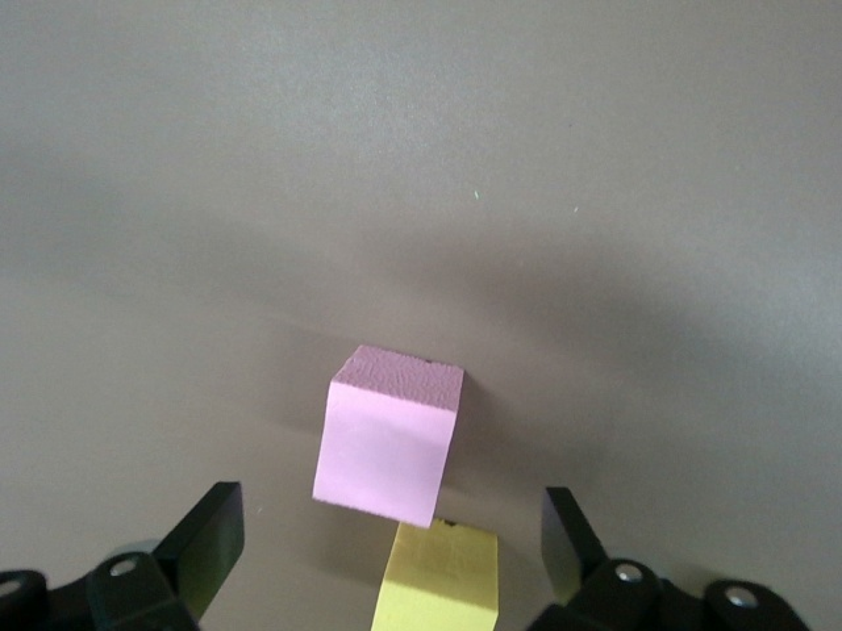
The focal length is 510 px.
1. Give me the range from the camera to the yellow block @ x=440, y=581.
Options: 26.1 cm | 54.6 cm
26.1 cm
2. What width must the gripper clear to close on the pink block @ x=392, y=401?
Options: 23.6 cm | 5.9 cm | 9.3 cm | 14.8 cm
5.9 cm
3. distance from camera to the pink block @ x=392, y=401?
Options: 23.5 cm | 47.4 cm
23.5 cm
